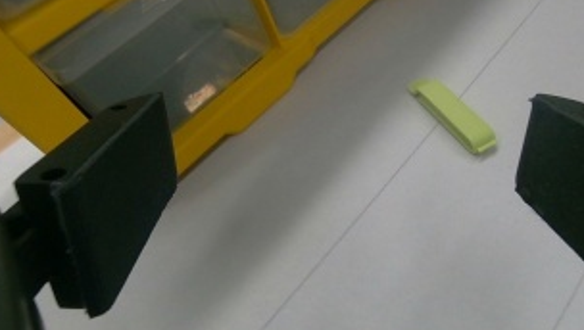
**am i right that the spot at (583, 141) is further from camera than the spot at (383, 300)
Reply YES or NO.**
NO

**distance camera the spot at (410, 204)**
approx. 20 cm

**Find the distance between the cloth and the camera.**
No cloth in view, so I can't say.

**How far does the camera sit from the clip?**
approx. 21 cm

